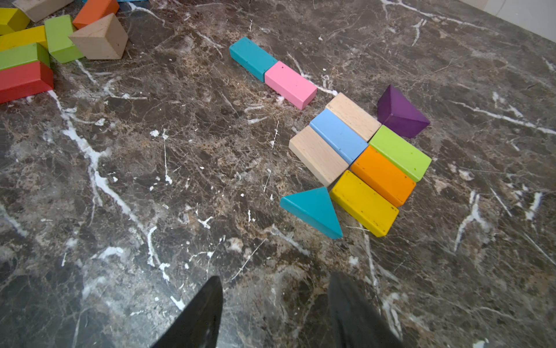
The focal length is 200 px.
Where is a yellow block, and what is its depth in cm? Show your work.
Pixel: (352, 193)
Edges: (354, 217), (375, 191)
Apparent size = sqrt((375 - 354)^2 + (217 - 191)^2) = 33 px
Real size: about 3.2 cm
Distance = focal length * real size / apparent size = 200 * 3.2 / 33 = 19.4 cm
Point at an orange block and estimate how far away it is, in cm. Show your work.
Pixel: (373, 168)
Edges: (373, 189), (393, 164)
Apparent size = sqrt((393 - 373)^2 + (189 - 164)^2) = 32 px
Real size: about 3.2 cm
Distance = focal length * real size / apparent size = 200 * 3.2 / 32 = 20.0 cm
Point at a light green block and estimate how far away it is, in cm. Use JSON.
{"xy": [408, 158], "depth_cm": 20.2}
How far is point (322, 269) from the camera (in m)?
0.17
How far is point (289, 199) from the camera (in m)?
0.17
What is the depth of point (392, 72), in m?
0.27
